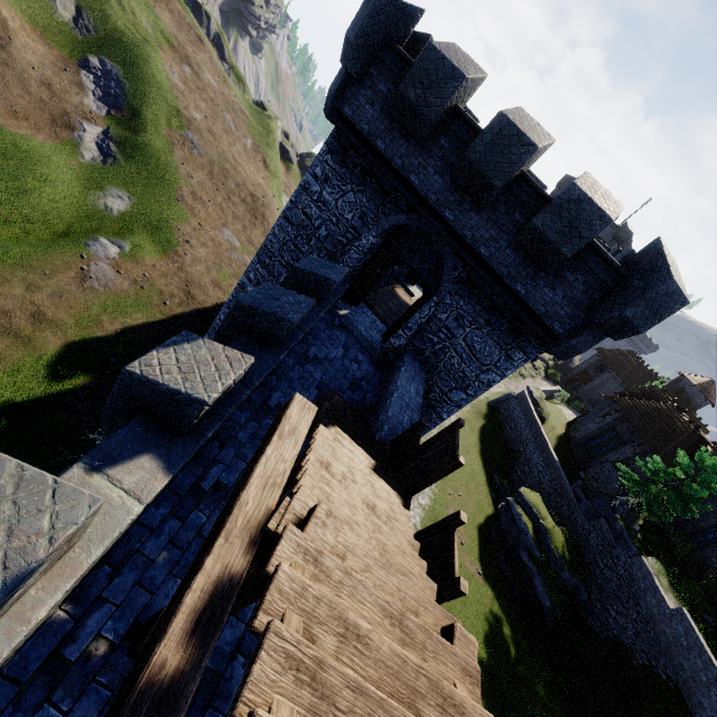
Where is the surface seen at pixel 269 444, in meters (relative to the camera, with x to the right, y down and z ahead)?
(-0.77, 0.74, 3.09)

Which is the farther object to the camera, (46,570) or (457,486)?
(457,486)

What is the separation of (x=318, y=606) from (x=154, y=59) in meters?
44.5

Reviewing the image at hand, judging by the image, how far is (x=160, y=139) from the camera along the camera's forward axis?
95.9ft

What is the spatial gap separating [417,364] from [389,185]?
5.80m

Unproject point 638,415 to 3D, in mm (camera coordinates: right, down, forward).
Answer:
(25121, 5085, 32219)

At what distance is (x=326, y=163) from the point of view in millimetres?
12109

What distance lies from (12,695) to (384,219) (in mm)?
12190

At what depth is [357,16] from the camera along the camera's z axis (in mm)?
10094

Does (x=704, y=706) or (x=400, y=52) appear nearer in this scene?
(x=400, y=52)

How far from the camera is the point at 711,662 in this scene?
1872 cm

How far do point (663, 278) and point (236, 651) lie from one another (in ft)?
37.0

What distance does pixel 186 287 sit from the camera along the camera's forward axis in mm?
23250

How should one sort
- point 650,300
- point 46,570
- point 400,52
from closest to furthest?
point 46,570 < point 650,300 < point 400,52

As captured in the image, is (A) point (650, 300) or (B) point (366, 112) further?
(B) point (366, 112)

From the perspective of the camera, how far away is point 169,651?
1872 millimetres

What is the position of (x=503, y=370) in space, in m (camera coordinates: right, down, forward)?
(4.67, 0.38, 11.53)

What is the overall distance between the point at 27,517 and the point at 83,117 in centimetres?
3486

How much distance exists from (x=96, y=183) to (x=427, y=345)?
26.5m

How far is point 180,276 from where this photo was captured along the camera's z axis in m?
23.6

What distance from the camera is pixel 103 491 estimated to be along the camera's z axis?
4.38 meters

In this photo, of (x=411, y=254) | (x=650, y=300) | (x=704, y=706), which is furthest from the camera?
(x=704, y=706)

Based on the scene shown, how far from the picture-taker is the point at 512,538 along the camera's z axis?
2595cm
